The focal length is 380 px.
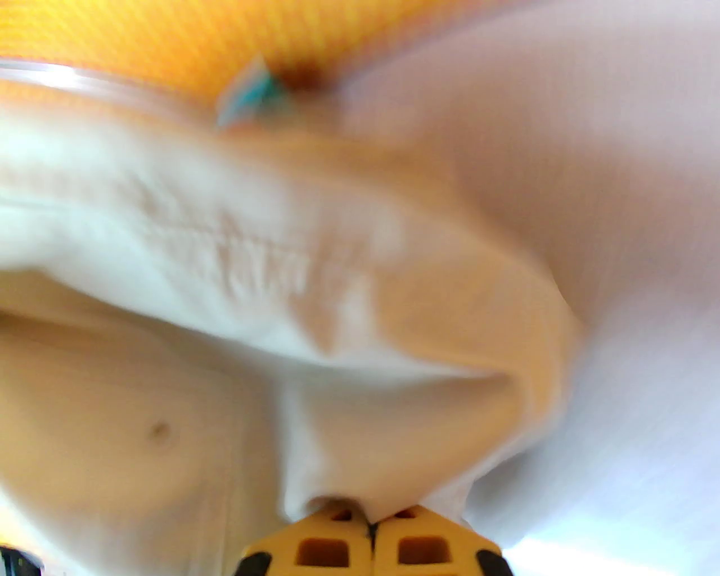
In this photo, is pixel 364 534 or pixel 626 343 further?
pixel 626 343

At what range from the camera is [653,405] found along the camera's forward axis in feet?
0.477

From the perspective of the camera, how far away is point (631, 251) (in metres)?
0.170

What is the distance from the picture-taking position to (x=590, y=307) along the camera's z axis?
18.6cm

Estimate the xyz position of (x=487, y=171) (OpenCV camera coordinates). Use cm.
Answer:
(9.5, -10.1, 25.8)

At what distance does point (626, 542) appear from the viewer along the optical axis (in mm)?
130

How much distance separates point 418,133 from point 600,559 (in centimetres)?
36.5

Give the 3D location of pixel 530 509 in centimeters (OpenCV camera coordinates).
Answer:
(10.1, 12.1, 18.4)

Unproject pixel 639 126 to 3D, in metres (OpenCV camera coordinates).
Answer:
(0.178, -0.116, 0.166)

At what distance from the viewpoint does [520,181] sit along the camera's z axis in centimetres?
23.5

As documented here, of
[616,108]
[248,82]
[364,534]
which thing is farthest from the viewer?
[248,82]

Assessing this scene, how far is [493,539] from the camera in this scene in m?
0.193

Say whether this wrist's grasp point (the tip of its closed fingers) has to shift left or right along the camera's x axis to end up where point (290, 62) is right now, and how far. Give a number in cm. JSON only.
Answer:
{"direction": "left", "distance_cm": 10.9}

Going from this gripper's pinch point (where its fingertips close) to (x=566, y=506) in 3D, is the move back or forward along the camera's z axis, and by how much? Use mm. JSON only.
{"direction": "forward", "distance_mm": 77}

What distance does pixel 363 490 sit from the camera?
0.084m

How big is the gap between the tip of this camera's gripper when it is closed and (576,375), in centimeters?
15.1

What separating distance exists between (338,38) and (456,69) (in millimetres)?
210

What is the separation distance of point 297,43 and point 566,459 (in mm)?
558

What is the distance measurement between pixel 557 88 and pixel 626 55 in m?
0.069

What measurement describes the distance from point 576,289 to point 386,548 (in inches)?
7.41

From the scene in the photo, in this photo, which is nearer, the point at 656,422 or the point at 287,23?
the point at 656,422

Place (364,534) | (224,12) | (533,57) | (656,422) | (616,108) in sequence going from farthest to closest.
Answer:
(224,12) → (533,57) → (616,108) → (656,422) → (364,534)

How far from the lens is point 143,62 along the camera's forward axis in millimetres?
454

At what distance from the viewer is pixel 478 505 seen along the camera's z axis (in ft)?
0.697

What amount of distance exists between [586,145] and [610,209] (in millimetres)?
50

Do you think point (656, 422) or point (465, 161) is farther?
point (465, 161)

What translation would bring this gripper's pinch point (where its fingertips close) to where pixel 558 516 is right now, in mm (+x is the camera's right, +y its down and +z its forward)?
(112, 73, 79)
